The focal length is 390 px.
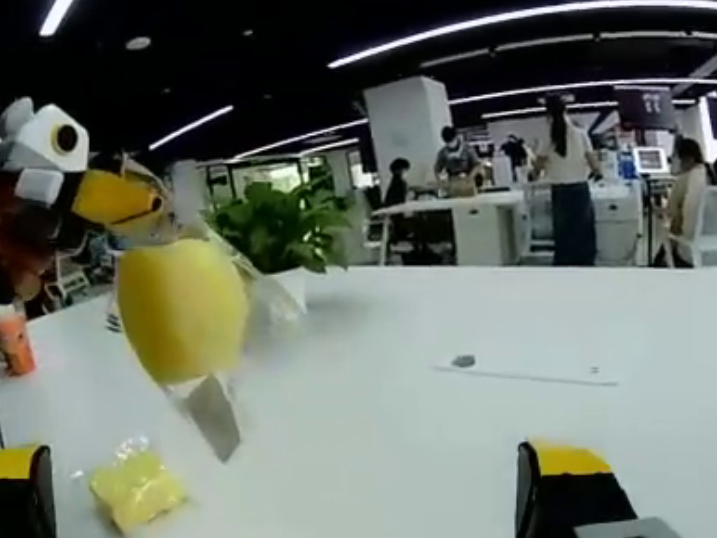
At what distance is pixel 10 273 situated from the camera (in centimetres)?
20.4

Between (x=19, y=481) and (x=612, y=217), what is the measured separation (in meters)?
3.231

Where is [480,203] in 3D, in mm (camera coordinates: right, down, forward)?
(1024, -541, 3123)

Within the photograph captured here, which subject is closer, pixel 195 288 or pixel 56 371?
pixel 195 288

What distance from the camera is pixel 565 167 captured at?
238.7 centimetres

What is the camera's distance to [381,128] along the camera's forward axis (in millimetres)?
5761

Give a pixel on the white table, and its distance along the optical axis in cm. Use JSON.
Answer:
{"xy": [469, 472], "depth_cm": 35.3}

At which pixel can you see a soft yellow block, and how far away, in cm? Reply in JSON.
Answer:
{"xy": [181, 308], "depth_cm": 17.2}

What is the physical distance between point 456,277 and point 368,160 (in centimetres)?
529.3

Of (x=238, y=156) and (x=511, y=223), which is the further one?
(x=238, y=156)

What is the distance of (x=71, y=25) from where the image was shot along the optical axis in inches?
80.36

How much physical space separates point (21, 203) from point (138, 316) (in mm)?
123

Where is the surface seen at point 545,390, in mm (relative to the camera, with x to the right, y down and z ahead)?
(259, 158, 470)

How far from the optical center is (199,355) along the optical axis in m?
0.178

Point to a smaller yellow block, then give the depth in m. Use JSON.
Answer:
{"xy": [138, 488], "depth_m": 0.306}

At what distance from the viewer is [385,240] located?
154.86 inches

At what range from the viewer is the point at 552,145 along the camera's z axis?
7.999 feet

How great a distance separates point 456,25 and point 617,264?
2732mm

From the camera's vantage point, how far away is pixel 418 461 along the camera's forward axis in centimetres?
38.4

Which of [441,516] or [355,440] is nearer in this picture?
[441,516]
